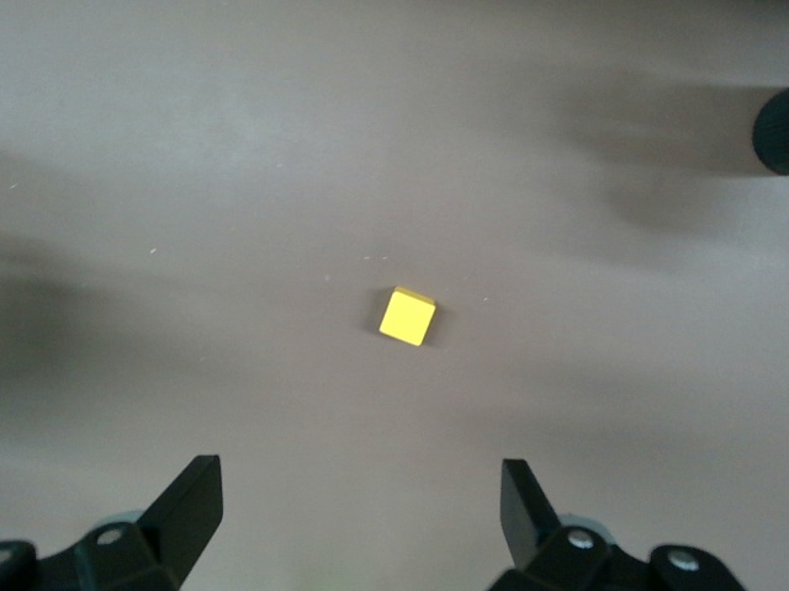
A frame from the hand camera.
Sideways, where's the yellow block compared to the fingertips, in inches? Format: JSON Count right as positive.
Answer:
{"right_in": 1.1}
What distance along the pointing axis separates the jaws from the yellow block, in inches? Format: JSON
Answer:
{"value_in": 15.2}
